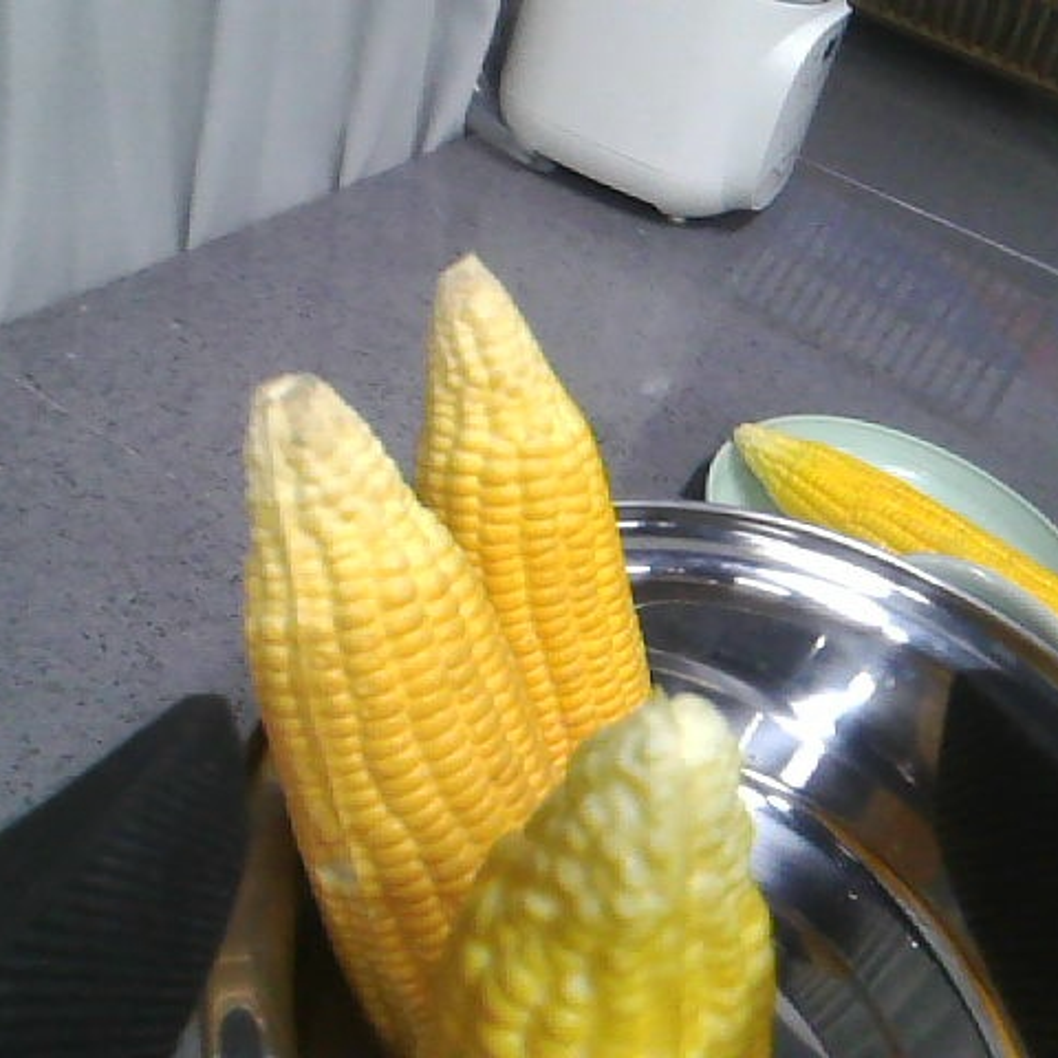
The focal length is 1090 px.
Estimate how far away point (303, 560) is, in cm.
17.3
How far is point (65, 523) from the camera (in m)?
0.41
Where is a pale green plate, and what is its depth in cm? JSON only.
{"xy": [931, 468], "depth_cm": 57.3}
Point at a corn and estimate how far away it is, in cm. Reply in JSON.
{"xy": [411, 754], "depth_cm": 18.3}
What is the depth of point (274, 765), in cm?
19.3
